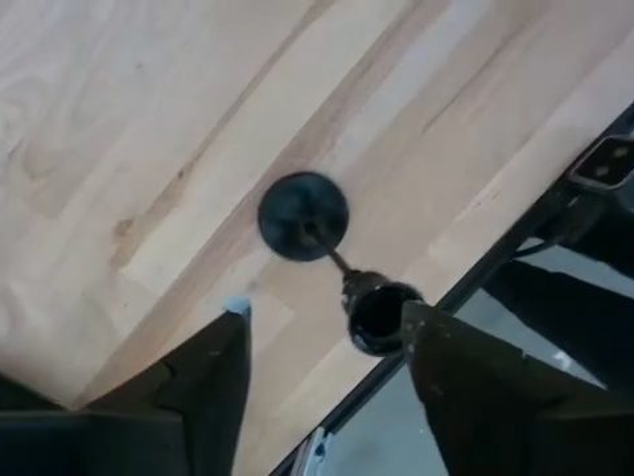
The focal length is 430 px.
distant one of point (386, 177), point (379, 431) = point (379, 431)
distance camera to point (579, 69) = 33.5 cm
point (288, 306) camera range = 35.1 cm
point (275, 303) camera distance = 34.8 cm
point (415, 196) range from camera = 34.2 cm
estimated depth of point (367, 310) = 17.0 cm
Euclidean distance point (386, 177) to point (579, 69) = 16.4 cm
